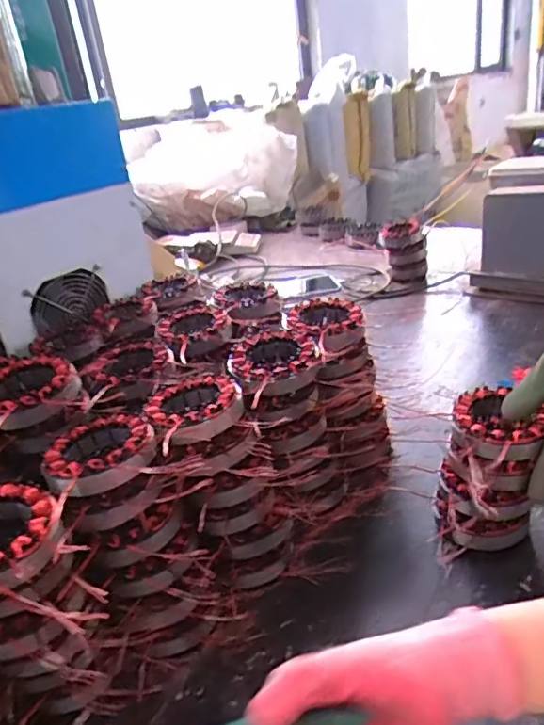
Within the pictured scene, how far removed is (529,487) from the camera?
47.3 centimetres

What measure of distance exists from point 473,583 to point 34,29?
854 mm

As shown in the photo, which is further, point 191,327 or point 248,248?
point 248,248

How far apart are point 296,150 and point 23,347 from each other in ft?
4.916

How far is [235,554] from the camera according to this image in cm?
49.5

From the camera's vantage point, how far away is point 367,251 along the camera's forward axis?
4.530ft

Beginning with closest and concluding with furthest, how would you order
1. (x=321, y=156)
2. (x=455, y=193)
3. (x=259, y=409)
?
(x=259, y=409) < (x=455, y=193) < (x=321, y=156)

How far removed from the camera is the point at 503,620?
0.314 metres

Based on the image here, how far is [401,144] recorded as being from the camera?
8.452 ft

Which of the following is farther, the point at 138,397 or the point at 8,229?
the point at 8,229

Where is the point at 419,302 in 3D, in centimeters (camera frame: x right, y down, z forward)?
(29.2, -11.8, 108.4)

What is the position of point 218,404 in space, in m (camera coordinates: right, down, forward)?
(-0.045, 0.036, 0.467)

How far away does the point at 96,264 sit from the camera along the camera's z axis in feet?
2.496

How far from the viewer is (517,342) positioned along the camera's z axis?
0.876 metres

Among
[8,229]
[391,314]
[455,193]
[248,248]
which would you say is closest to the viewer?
[8,229]

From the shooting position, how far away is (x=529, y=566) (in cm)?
49.3

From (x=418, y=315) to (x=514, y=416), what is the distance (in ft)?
1.839

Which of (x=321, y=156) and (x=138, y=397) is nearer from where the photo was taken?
(x=138, y=397)

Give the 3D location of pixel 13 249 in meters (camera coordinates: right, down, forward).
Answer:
(-0.312, -0.137, 0.661)

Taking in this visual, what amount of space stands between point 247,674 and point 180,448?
7.48 inches

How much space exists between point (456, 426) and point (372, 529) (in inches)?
6.08

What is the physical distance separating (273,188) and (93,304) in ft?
4.349

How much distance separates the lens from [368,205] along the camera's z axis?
2.426m
